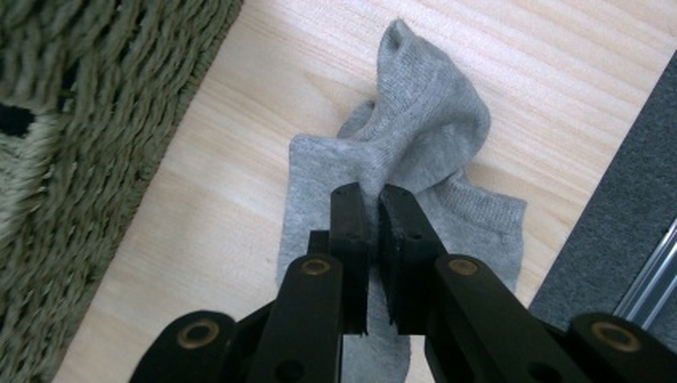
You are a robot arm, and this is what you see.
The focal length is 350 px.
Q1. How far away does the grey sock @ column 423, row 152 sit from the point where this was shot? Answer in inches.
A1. About 4.5 in

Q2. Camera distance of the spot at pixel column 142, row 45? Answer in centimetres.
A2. About 11.4 cm

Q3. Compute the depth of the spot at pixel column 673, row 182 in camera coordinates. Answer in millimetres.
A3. About 780 mm

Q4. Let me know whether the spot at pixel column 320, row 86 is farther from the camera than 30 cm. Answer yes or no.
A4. No

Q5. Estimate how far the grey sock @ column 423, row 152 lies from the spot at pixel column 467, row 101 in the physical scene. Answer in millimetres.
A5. About 20 mm

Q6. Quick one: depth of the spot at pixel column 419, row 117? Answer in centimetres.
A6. About 9.3 cm

